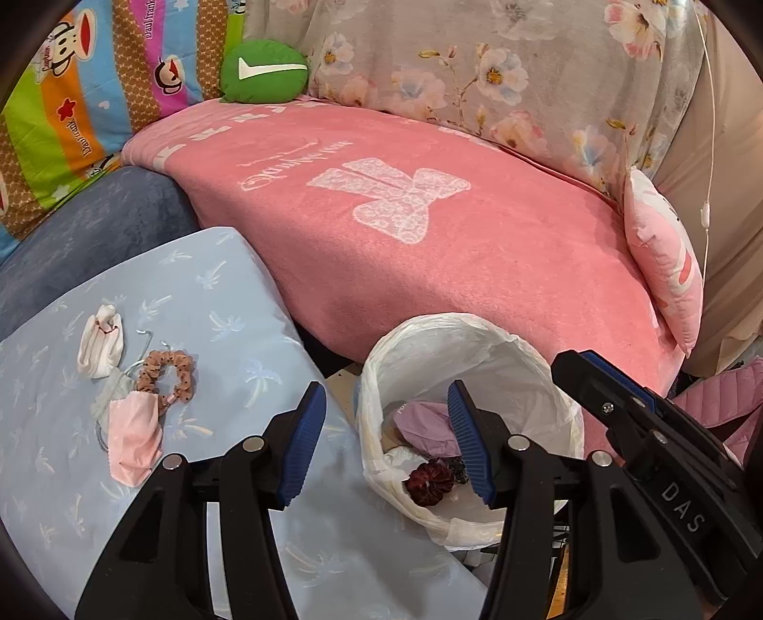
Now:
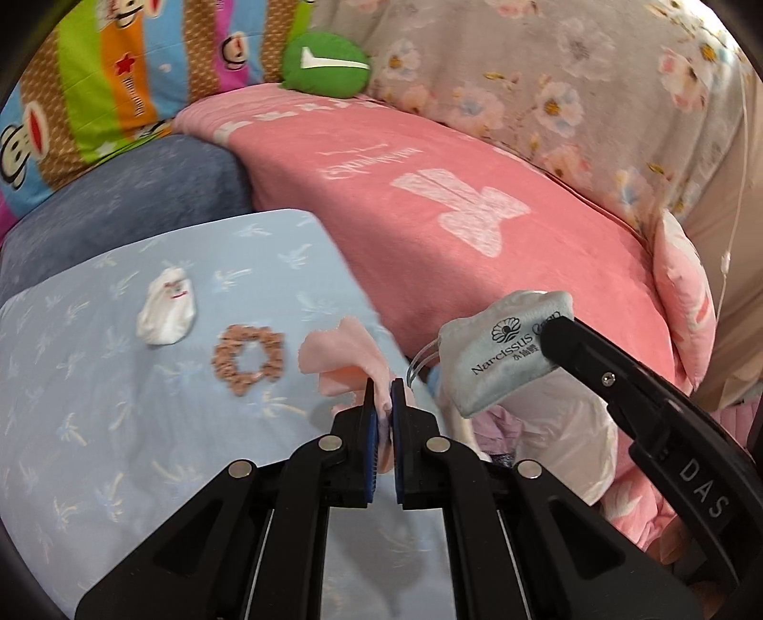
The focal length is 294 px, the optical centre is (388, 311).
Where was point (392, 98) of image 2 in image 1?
[333, 94]
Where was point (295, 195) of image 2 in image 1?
[223, 211]
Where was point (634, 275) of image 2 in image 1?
[602, 241]
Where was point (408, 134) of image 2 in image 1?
[342, 128]
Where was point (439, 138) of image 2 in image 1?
[373, 126]
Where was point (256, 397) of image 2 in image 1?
[172, 420]
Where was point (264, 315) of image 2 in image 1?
[179, 339]
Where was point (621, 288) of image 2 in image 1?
[584, 257]
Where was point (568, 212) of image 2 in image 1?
[520, 183]
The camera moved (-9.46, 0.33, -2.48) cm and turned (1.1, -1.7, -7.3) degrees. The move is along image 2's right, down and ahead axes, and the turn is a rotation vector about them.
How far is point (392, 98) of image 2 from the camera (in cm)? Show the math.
In image 1: (333, 94)
Lens distortion: too large to triangulate
Depth ≈ 90.8 cm
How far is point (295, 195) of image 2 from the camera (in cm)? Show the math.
In image 1: (223, 211)
Lens distortion: too large to triangulate
Depth ≈ 49.4 cm
